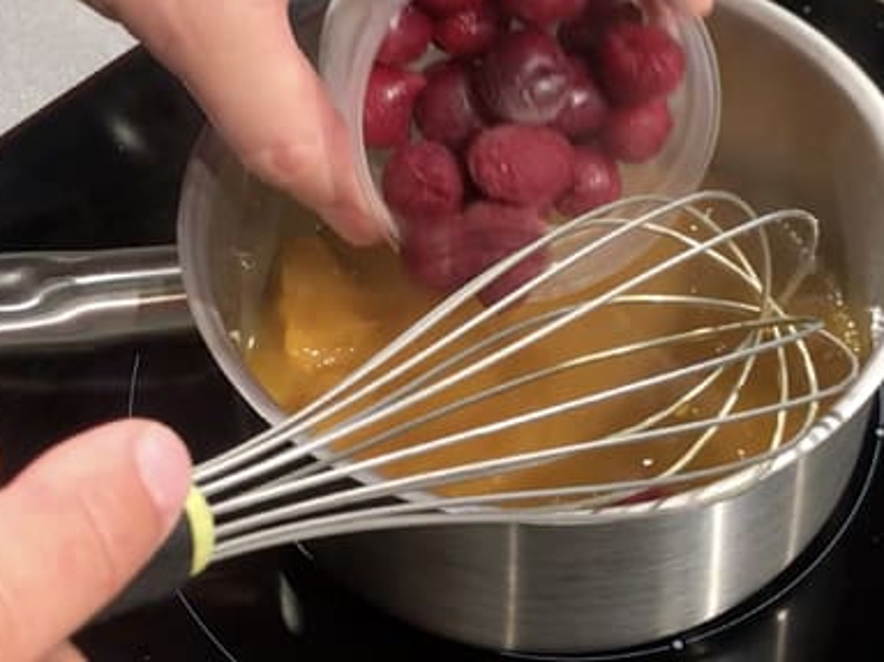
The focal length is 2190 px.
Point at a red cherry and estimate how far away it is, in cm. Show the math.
Location: (520, 164)
Opposite edges: (467, 158), (571, 171)
Apparent size = sqrt((571 - 467)^2 + (171 - 158)^2) = 105 px
True size ≈ 2.0 cm
Distance = focal length * true size / apparent size = 2190 * 2.0 / 105 = 41.7 cm
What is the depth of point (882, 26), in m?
0.510
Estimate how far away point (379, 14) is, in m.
0.407
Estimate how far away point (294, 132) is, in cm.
39.3
